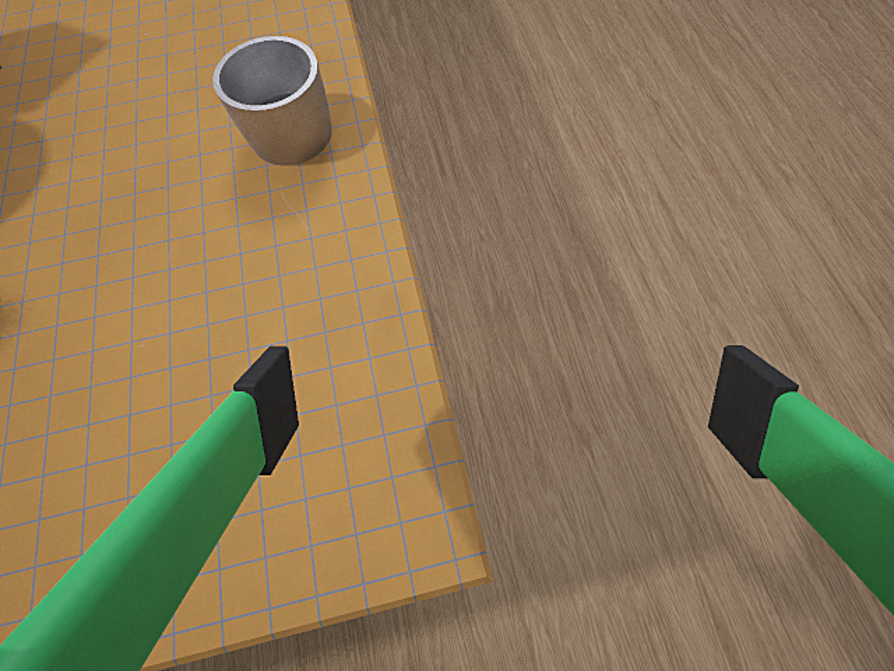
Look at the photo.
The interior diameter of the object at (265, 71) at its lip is 1.5 inches.
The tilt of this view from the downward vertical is 24°.
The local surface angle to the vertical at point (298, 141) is 5°.
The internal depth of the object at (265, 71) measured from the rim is 1.0 inches.
